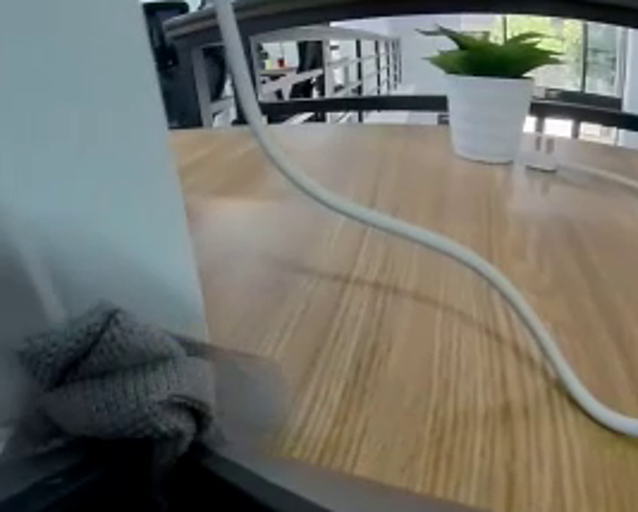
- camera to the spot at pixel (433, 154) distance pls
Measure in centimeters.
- Approx. 50 centimeters
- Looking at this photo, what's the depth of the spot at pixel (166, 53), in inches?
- Approx. 35 inches
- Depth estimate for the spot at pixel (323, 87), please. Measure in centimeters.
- Approx. 206 centimeters
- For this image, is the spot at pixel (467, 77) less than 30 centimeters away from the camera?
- No
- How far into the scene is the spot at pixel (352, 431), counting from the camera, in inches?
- Approx. 6 inches
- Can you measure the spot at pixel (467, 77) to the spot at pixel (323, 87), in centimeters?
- Approx. 182 centimeters
